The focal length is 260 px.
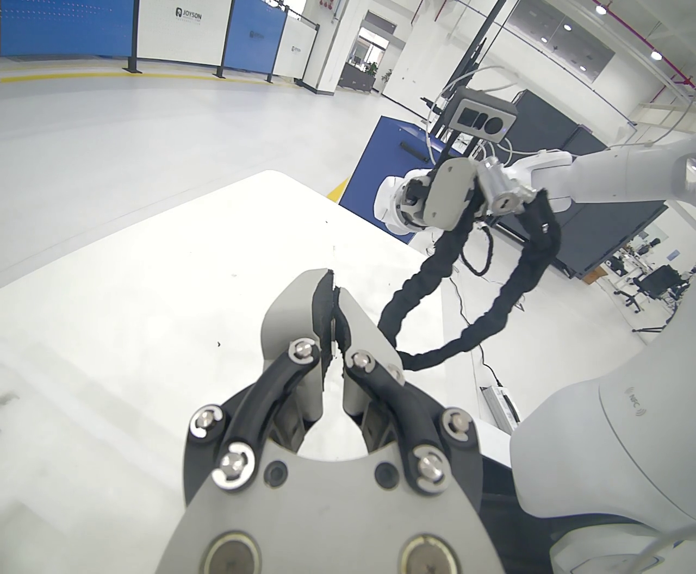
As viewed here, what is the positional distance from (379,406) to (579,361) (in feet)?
10.05

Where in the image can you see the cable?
[434, 267]

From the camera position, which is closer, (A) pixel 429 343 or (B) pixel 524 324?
(A) pixel 429 343

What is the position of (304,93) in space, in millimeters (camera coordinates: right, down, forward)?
(-567, -4020, 5137)

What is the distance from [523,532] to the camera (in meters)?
0.47

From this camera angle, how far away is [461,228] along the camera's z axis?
212 millimetres

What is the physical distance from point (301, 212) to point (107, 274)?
1.437 ft

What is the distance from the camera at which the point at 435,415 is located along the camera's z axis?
77mm

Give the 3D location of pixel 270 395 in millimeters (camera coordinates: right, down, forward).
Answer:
(-18, 31, 76)

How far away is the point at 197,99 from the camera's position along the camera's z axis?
2.69 m

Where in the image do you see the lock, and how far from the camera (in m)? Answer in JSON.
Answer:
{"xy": [503, 195], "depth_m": 0.171}

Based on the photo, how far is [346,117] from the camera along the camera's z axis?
4.82 m

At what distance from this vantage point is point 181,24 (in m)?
2.69

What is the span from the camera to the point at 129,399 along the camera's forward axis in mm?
255

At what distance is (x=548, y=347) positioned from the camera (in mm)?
2119

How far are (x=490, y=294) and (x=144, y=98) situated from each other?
361.2cm

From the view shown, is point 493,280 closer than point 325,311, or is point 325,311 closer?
point 325,311

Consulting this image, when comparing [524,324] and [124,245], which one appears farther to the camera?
[524,324]

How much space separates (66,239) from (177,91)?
2563 millimetres
